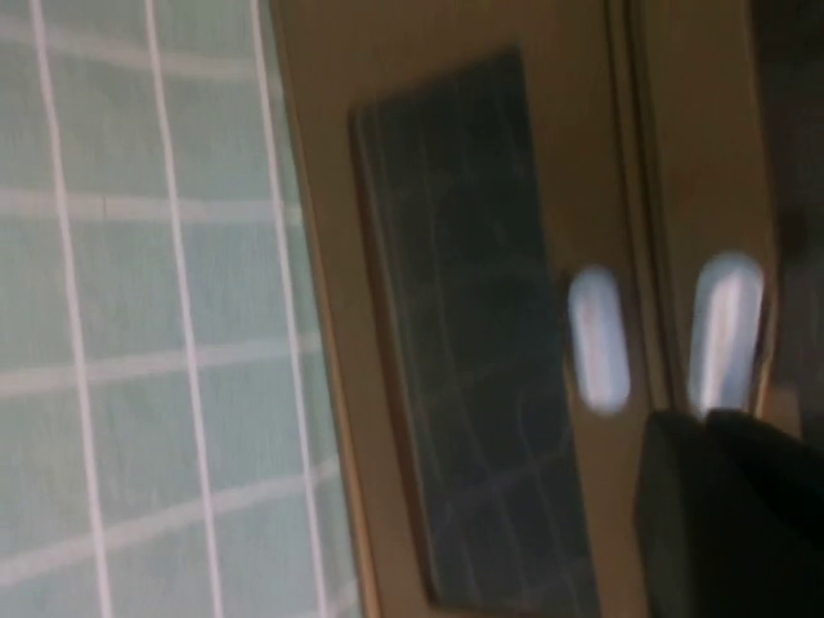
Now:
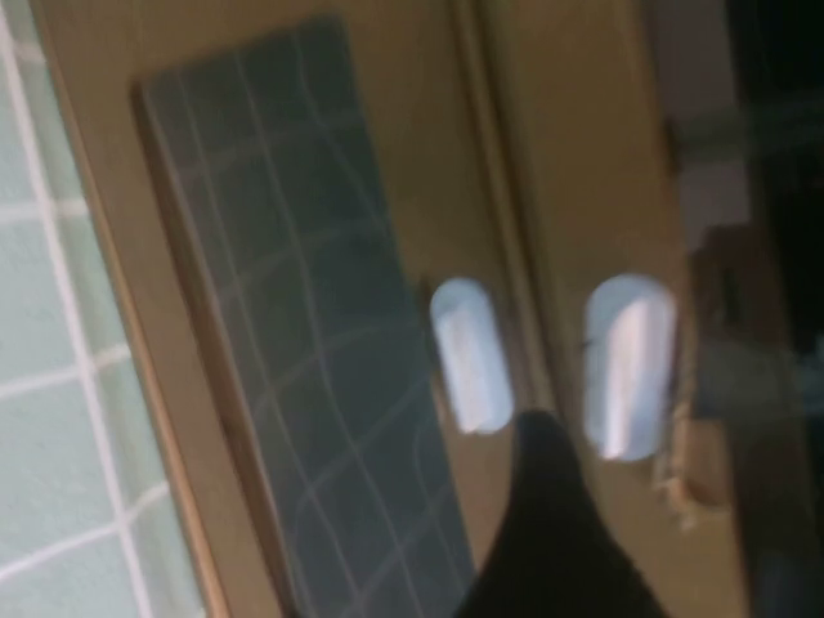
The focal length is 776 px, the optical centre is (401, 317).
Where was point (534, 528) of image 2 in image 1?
on the gripper
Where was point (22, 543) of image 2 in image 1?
[230, 475]
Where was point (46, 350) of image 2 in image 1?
[263, 333]
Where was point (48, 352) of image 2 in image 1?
[264, 334]
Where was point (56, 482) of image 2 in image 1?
[257, 433]
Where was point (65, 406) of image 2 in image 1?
[270, 377]
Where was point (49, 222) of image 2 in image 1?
[275, 239]
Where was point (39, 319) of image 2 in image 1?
[261, 309]
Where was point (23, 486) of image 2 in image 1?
[236, 430]
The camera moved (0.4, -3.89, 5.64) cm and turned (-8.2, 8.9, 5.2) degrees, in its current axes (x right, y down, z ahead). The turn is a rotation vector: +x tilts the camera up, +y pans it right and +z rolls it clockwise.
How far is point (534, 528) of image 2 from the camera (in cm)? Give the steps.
Match in image 1: it moves with the camera, so can't triangulate
Depth by eye ≈ 7.8 cm
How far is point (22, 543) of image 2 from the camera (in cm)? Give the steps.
Match in image 1: (230, 475)
Lens distortion: small
Without the rotation = (230, 475) rotated by (8.2, -8.9, -5.2) degrees = (114, 387)
Disparity in y = 387 − 543 = -156 px
Pixels from centre = 387 − 317 = 70 px
Depth = (focal length × move down − pixels from centre × move ahead) / disparity = (776 × (-3.89) − 70 × 5.64) / (-156) = (-3018.64 − 394.8) / (-156) = -3413.44 / (-156) = 21.9 cm
